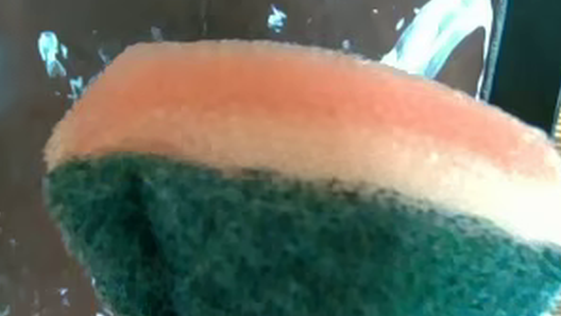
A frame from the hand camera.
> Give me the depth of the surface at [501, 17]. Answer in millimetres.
202 mm
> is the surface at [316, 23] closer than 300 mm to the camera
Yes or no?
Yes
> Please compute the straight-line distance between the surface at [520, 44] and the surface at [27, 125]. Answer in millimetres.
162 mm
